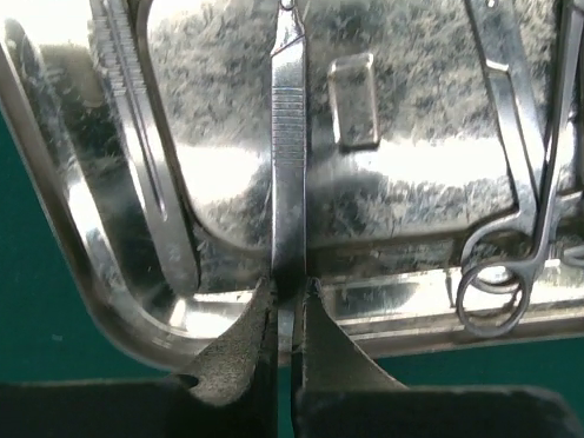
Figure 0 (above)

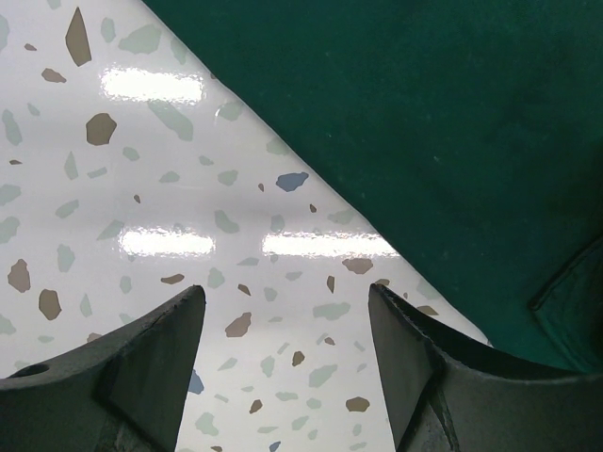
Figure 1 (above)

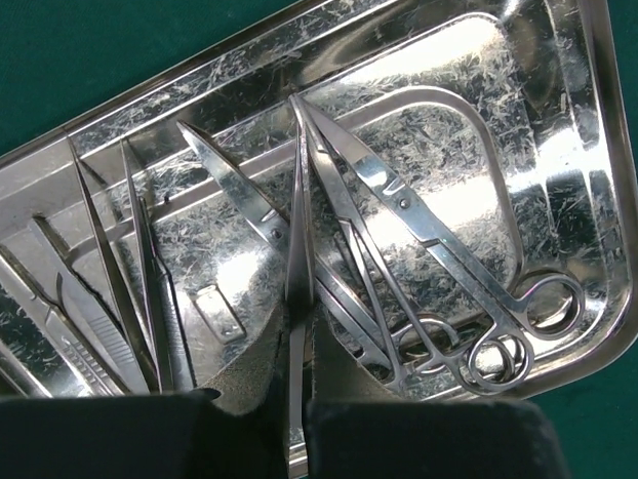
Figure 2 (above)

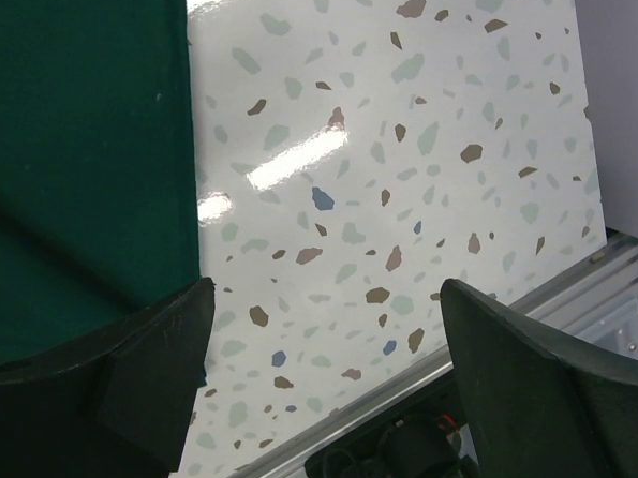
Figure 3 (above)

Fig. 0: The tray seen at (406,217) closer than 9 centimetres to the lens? no
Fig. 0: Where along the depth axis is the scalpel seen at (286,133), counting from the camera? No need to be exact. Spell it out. thirteen centimetres
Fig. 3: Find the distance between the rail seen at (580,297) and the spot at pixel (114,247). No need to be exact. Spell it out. forty-three centimetres
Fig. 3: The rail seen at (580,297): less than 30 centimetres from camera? no
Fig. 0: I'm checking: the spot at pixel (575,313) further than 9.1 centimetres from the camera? yes
